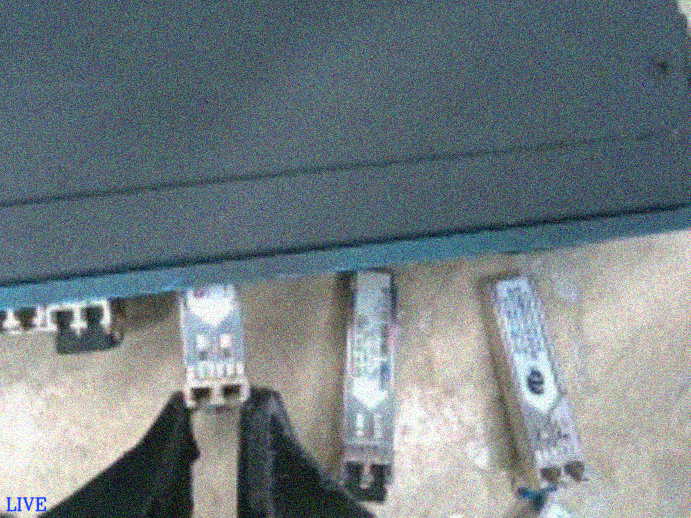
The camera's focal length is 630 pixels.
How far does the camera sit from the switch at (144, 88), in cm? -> 12.6 cm
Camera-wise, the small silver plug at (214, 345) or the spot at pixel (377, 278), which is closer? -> The small silver plug at (214, 345)
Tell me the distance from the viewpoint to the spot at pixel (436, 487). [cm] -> 17.5 cm
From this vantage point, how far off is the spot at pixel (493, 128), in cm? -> 14.0 cm
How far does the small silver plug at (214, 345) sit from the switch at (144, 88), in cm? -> 5.5 cm
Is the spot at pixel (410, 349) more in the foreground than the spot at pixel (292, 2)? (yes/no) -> No
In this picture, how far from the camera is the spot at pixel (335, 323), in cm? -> 17.2 cm
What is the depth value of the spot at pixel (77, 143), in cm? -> 12.1 cm
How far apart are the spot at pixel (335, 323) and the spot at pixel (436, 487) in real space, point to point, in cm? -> 5.4 cm
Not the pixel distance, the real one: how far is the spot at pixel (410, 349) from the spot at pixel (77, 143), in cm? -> 10.2 cm
